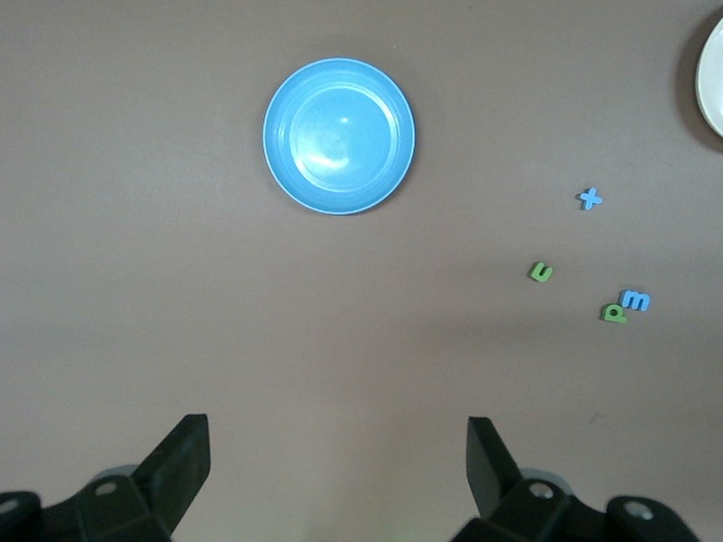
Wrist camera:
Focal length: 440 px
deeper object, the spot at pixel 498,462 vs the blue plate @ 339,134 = The blue plate @ 339,134.
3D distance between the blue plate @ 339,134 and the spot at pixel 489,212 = 23 centimetres.
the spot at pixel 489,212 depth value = 60 centimetres.
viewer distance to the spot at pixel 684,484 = 65 centimetres.
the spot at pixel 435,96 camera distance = 58 centimetres.
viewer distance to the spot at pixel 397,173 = 58 centimetres.
